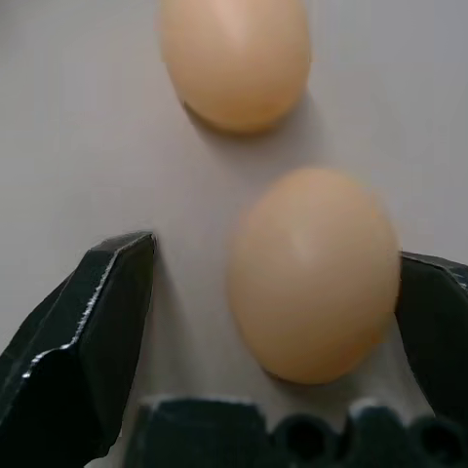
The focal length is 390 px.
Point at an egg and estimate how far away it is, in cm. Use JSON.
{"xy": [237, 54], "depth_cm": 8.6}
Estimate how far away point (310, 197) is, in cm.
8.0
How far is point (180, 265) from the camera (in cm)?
10.0
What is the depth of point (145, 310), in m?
0.090
